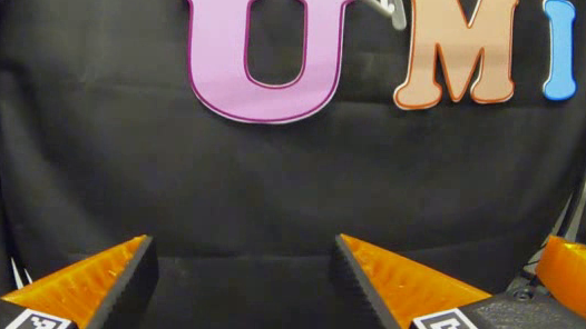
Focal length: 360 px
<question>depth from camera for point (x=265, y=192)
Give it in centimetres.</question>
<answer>62.7 cm</answer>
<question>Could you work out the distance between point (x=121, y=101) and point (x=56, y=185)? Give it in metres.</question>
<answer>0.205 m</answer>
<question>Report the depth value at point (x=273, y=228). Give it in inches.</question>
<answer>25.6 in</answer>
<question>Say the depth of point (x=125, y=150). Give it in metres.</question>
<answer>0.533 m</answer>
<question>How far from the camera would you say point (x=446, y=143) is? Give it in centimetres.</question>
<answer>67.4 cm</answer>
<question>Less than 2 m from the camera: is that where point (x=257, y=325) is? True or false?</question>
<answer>true</answer>
